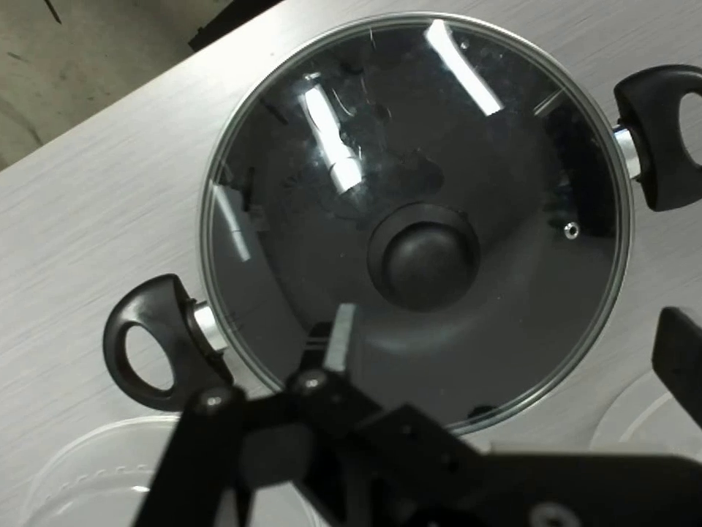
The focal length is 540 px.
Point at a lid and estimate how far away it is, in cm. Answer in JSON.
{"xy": [498, 255], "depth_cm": 41.0}
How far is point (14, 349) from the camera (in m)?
0.43
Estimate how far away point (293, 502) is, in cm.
46.9
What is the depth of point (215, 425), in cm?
9.8
